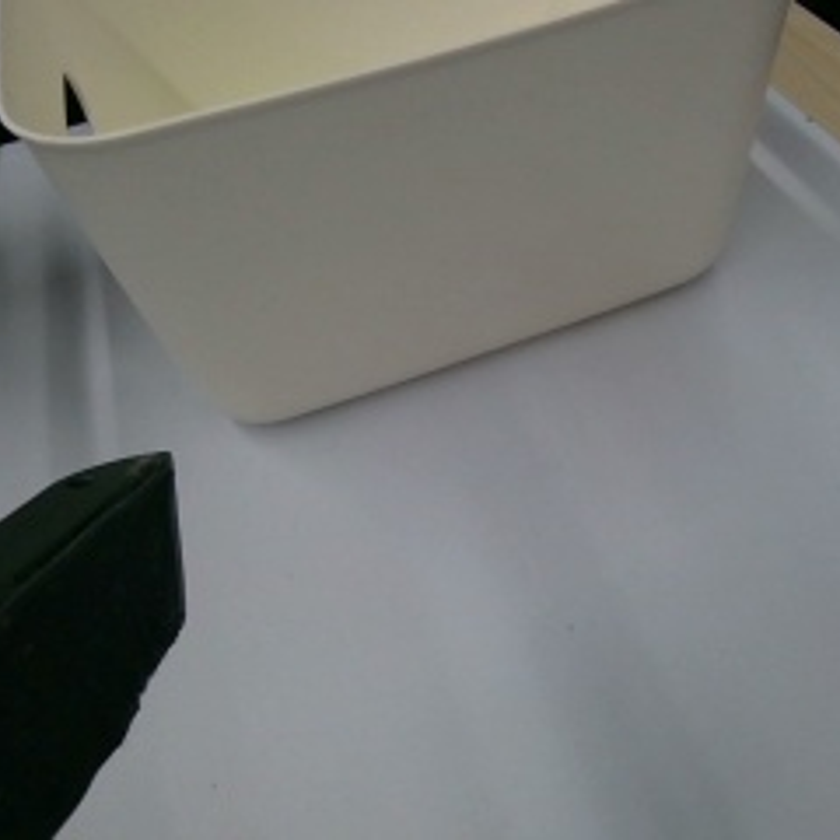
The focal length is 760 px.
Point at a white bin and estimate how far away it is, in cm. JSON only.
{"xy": [379, 183], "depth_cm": 23.6}
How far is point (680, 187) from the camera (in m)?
0.288
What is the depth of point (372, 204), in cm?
24.1
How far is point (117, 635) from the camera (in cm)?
7.4
